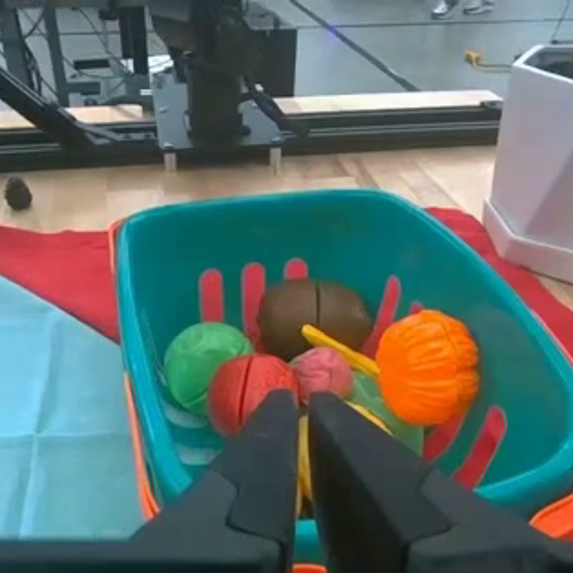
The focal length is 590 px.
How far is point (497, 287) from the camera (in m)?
0.257
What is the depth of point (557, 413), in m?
0.215
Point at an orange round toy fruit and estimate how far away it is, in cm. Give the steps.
Position in the image: (427, 349)
Edge pixels: (424, 310), (430, 423)
Apparent size = √((430 - 424)² + (423 - 310)²) = 113 px
Real size ≈ 5.1 cm
Distance from the camera = focal length · real size / apparent size = 590 · 5.1 / 113 = 26.6 cm
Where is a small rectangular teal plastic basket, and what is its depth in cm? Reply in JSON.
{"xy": [367, 239], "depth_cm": 34.9}
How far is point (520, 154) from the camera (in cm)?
42.7
